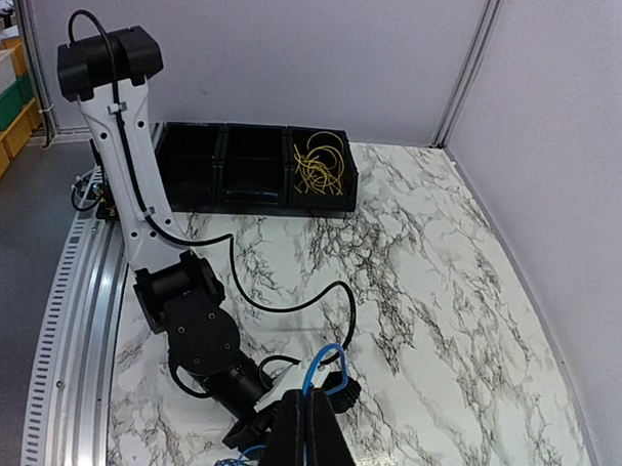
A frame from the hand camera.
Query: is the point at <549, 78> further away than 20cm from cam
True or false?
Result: true
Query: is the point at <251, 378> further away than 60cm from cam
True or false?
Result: false
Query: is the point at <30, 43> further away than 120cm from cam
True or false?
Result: false
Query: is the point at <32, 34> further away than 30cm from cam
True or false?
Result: true
